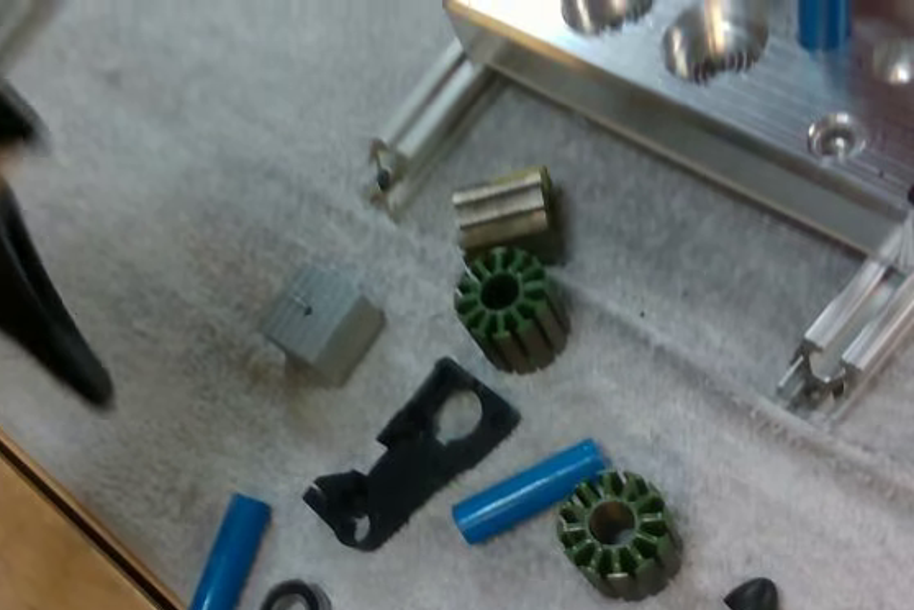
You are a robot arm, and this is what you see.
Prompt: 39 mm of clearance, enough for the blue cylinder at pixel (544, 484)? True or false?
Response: true

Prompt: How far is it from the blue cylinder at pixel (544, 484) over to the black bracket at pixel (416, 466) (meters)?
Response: 0.064 m

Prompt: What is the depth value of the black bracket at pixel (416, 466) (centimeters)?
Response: 43.0 cm

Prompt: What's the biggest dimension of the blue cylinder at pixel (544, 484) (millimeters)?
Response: 63 mm

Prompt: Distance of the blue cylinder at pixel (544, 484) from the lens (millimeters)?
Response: 389 mm

